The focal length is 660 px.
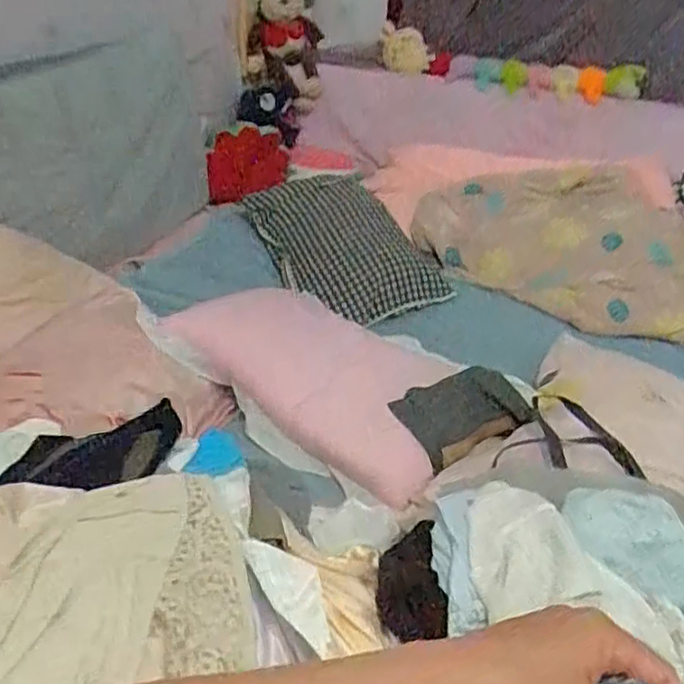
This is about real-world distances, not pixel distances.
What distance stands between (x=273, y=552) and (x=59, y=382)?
0.63 m

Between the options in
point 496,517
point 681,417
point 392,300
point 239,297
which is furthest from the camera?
point 392,300

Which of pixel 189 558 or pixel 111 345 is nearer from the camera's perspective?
pixel 189 558

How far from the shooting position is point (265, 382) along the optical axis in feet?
4.58

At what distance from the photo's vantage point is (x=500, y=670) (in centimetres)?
31.6

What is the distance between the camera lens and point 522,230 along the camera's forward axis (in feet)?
6.19

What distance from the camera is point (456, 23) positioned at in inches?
87.47

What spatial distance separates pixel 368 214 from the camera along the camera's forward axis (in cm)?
202.1

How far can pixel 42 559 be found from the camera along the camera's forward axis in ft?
2.29

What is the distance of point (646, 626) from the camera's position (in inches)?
29.50

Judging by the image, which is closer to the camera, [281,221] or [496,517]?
[496,517]

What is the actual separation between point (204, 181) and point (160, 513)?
188.3cm

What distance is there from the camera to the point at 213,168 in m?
2.42

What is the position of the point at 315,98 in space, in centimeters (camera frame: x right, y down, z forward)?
(-9.8, -89.2, 242.6)

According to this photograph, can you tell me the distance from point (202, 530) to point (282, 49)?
2373mm

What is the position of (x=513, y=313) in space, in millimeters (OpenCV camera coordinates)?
(455, -75, 1750)

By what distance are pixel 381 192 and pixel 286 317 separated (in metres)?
0.79

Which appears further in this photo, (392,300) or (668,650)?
(392,300)

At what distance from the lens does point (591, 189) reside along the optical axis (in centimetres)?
185.3

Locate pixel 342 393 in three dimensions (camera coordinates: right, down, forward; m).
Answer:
(0.001, 0.105, 1.333)

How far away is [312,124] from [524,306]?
124.4 centimetres

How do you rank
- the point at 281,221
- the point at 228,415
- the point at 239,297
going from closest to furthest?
the point at 228,415 < the point at 239,297 < the point at 281,221

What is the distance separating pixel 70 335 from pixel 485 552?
890mm
